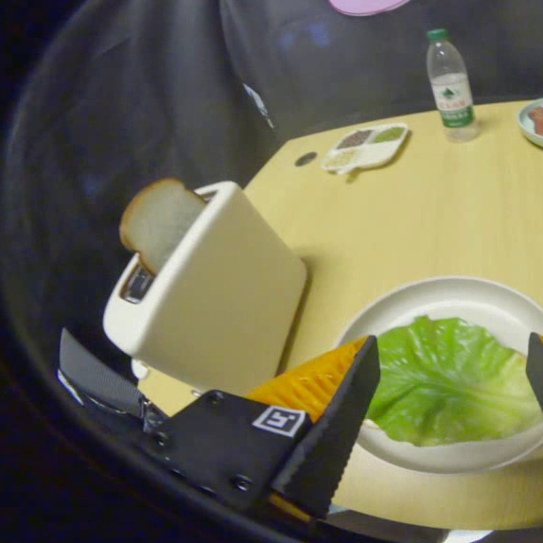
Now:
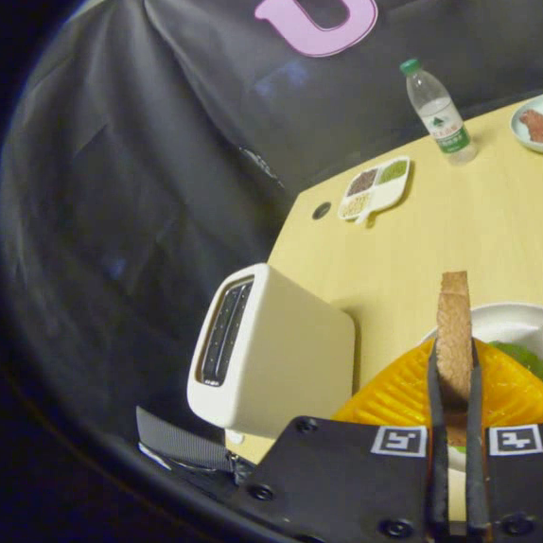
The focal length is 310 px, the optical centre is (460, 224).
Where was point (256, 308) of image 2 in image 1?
[206, 226]
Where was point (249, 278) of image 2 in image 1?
[210, 194]
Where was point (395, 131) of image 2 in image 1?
[400, 102]
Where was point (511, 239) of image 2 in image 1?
[491, 220]
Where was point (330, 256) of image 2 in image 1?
[300, 205]
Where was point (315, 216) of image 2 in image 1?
[298, 163]
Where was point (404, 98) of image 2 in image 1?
[421, 66]
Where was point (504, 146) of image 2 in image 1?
[506, 134]
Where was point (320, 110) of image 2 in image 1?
[334, 64]
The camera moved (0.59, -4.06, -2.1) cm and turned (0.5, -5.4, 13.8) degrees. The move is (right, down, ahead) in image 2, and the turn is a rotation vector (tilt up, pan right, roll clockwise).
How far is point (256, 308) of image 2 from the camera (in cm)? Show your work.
Match in image 1: (206, 226)
Lens distortion: too large to triangulate
Estimated depth ≈ 24.0 cm
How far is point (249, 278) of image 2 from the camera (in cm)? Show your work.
Match in image 1: (210, 194)
Lens distortion: too large to triangulate
Estimated depth ≈ 28.7 cm
